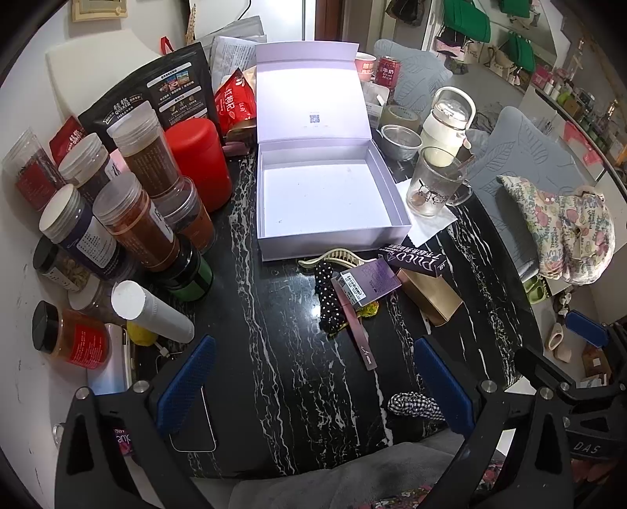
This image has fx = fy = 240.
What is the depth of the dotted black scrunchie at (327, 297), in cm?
31.7
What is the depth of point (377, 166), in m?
0.41
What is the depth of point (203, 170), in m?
0.31
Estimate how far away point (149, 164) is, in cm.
21.0
